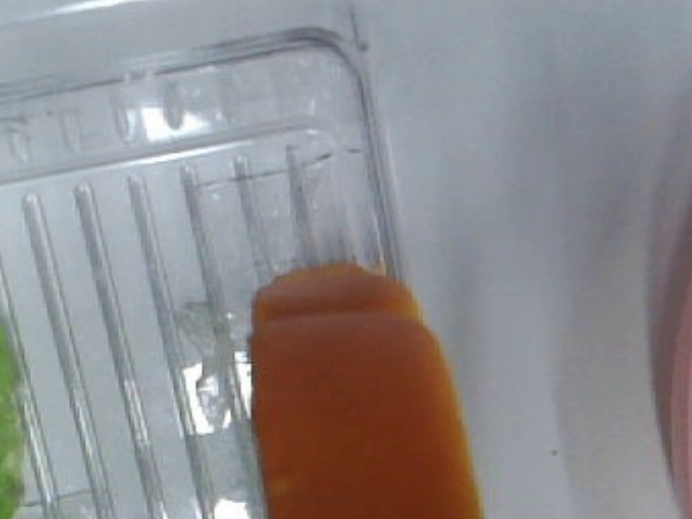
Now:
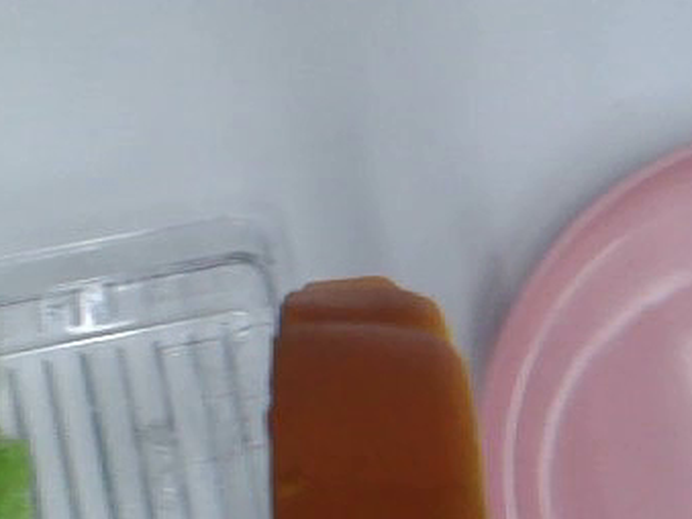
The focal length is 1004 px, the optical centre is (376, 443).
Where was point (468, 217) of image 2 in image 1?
out of view
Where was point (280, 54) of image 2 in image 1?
out of view
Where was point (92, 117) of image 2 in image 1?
out of view
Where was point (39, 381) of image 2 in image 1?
[20, 231]
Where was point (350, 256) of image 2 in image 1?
[483, 32]
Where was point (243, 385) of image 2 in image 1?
[319, 239]
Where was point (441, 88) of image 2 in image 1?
out of view
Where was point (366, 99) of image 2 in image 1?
out of view
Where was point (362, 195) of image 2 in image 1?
out of view
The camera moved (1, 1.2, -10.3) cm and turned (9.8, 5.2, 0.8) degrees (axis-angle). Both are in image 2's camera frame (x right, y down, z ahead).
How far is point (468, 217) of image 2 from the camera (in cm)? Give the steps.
Same point in image 1: out of view, so can't triangulate
Depth by eye: about 32.7 cm
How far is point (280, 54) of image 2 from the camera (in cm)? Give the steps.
Same point in image 1: out of view, so can't triangulate
Depth by eye: about 32.2 cm
